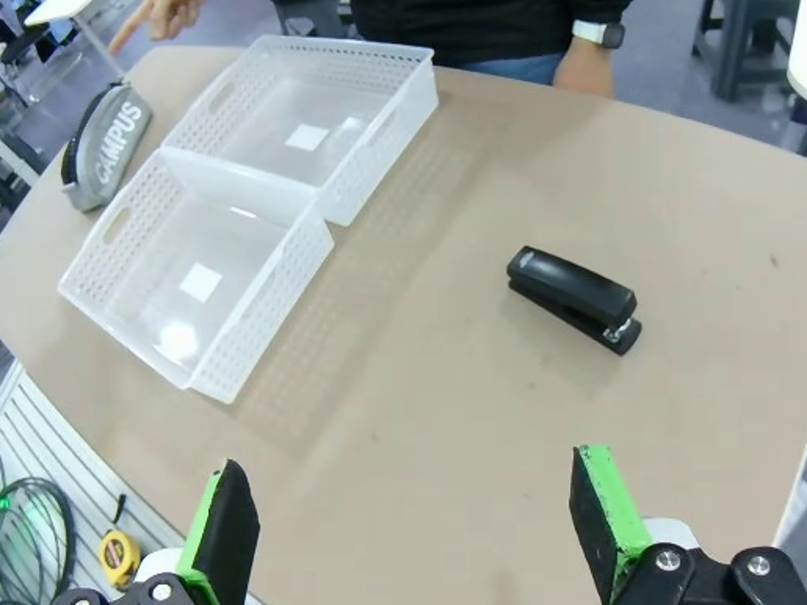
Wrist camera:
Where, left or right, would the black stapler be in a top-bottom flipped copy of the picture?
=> Right
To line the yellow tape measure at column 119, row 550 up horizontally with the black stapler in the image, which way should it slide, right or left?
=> Right
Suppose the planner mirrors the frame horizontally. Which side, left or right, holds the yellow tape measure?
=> Right
